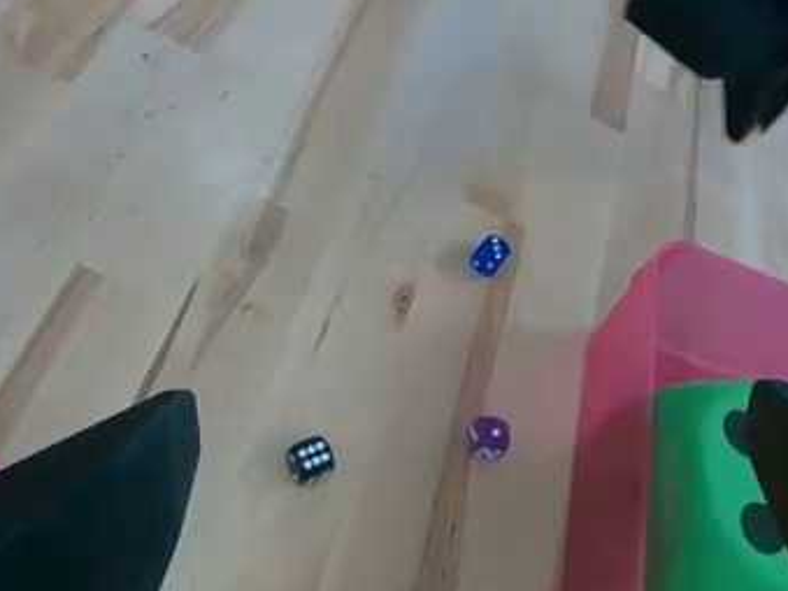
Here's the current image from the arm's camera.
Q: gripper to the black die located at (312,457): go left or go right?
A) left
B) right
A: A
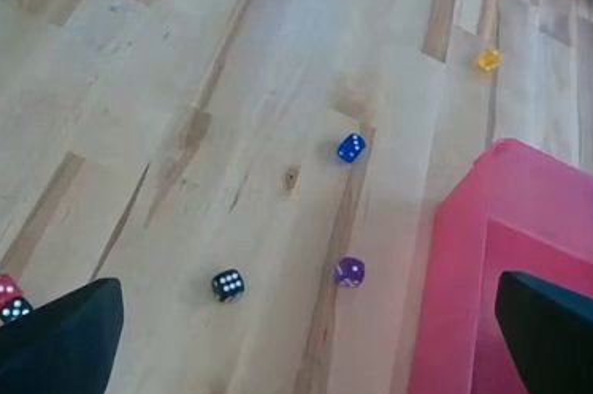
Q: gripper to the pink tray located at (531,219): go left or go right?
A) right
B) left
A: A
